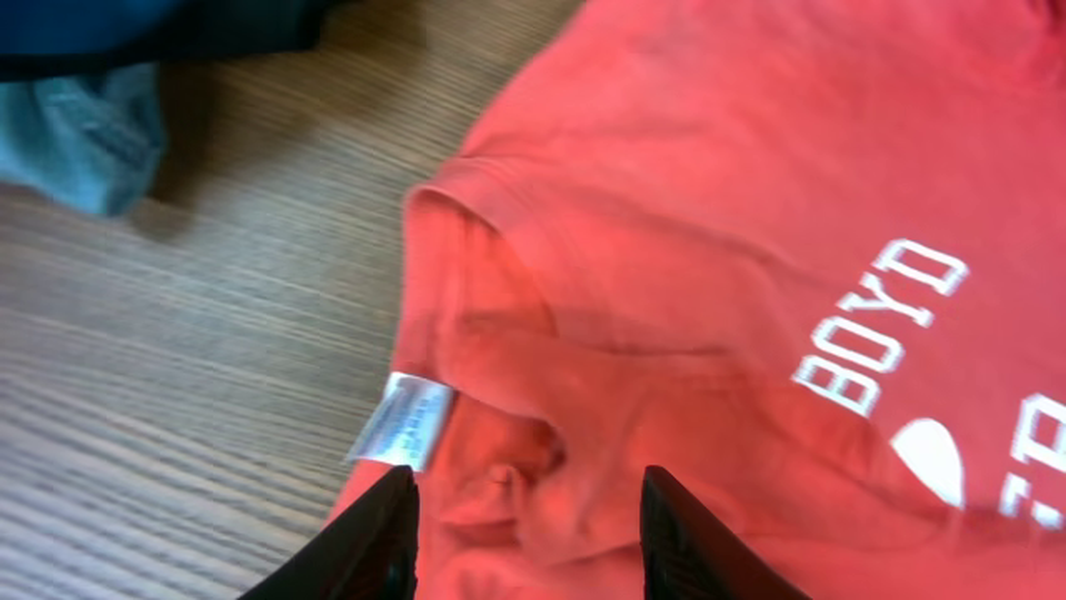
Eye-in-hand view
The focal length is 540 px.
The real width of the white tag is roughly 2.5 cm.
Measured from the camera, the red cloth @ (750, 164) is 22.4 cm away.
